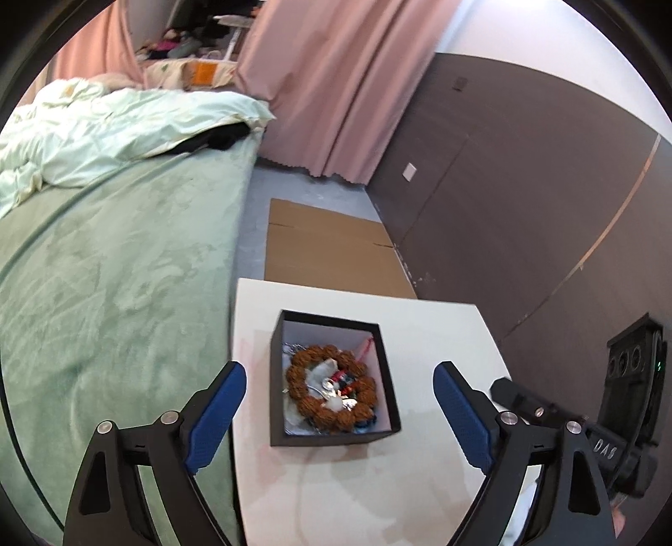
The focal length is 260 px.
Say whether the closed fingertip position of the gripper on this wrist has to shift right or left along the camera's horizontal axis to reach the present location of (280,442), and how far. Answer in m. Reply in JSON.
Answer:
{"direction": "left", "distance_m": 0.045}

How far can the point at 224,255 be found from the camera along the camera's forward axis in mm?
330

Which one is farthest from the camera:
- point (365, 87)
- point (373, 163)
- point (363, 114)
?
point (373, 163)

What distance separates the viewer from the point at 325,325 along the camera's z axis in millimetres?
250

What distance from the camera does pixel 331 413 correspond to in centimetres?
19.7

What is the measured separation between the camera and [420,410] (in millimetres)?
275

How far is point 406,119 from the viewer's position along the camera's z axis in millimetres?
1308

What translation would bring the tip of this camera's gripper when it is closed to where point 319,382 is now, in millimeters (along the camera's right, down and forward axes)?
(-18, 50, 104)

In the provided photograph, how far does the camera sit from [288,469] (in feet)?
0.604

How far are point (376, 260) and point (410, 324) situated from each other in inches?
34.44

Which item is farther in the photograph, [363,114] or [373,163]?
[373,163]

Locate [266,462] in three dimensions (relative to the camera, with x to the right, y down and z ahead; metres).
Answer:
(-0.061, 0.146, 0.181)

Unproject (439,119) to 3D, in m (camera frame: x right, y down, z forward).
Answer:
(0.517, -0.887, 1.035)

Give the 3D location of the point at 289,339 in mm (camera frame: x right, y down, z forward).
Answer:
(-50, 49, 260)

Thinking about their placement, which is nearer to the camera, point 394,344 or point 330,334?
point 330,334

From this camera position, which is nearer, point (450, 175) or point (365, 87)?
point (450, 175)

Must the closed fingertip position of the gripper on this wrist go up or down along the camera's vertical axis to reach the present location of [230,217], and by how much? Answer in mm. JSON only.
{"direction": "up", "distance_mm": 160}

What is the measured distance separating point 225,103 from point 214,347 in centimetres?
65.4

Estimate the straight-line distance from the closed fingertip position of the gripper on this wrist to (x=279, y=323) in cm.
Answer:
11.1

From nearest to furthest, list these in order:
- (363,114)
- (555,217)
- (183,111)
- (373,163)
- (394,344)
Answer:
(394,344) < (183,111) < (555,217) < (363,114) < (373,163)

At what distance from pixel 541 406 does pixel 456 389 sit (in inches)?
3.33

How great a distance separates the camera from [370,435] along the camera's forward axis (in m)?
0.187

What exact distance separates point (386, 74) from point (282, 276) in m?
1.268

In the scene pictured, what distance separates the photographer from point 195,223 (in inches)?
13.36

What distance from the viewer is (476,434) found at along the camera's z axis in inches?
2.61

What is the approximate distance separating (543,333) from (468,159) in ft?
2.437

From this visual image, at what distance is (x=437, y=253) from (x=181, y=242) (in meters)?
0.982
